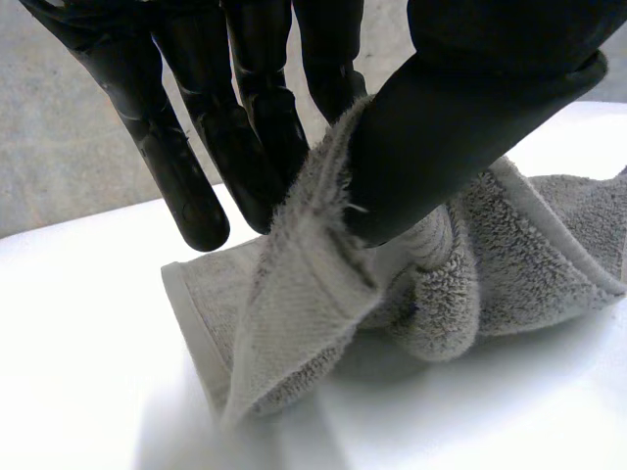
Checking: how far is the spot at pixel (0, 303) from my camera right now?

397mm.

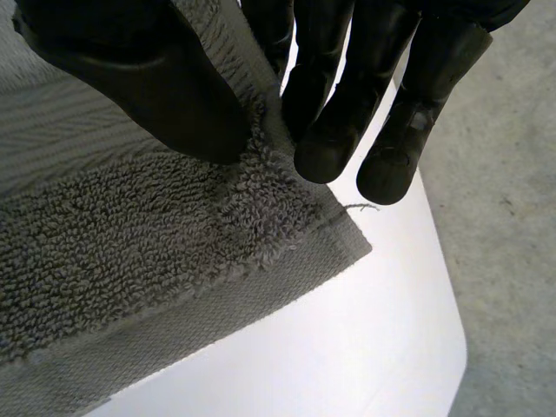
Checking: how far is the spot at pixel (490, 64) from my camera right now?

484mm.

